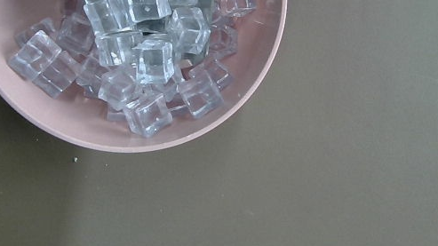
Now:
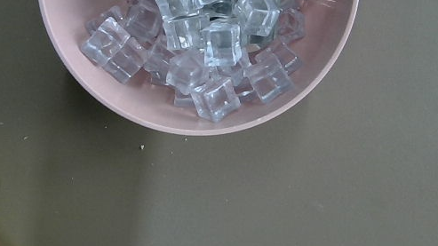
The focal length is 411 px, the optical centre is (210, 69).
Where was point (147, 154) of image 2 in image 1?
[81, 167]
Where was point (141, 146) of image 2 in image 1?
[75, 159]
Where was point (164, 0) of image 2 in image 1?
[97, 16]
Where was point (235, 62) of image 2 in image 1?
[167, 79]
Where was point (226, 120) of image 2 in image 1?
[158, 136]
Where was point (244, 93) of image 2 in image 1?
[177, 108]
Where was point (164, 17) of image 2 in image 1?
[97, 32]
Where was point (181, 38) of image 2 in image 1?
[113, 54]
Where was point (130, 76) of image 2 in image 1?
[61, 91]
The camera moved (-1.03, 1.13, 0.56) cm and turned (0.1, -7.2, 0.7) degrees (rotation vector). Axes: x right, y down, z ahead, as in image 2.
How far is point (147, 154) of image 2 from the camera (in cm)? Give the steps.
In image 1: (81, 167)
Lens distortion: small
With the camera's turn undone = (81, 167) rotated by (-0.1, 7.2, -0.7) degrees = (137, 166)
Disparity in y = 166 - 154 = 12 px
Pixels from centre = 166 - 69 = 97 px
Depth = (focal length × move down - pixels from centre × move ahead) / disparity = (411 × 1.13 - 97 × 0.56) / 12 = (464.43 - 54.32) / 12 = 410.11 / 12 = 34.2 cm
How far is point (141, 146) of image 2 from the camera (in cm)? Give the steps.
In image 1: (75, 159)
Lens distortion: small
With the camera's turn undone = (75, 159) rotated by (-0.1, 7.2, -0.7) degrees = (131, 158)
Disparity in y = 158 - 146 = 12 px
Pixels from centre = 158 - 69 = 89 px
Depth = (focal length × move down - pixels from centre × move ahead) / disparity = (411 × 1.13 - 89 × 0.56) / 12 = (464.43 - 49.84) / 12 = 414.59 / 12 = 34.5 cm
